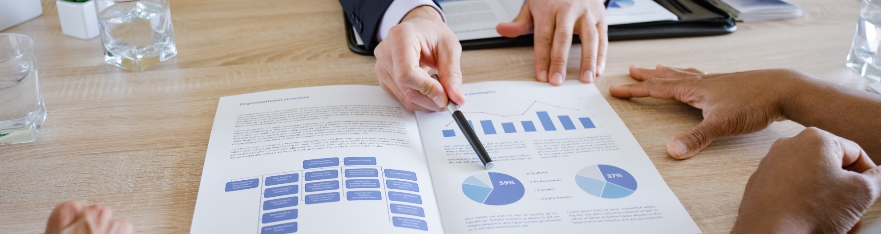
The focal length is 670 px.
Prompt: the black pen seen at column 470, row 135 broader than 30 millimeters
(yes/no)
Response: no

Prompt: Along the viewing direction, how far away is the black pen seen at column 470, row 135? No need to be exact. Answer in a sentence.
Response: The range from the camera to the black pen seen at column 470, row 135 is 71 centimeters.

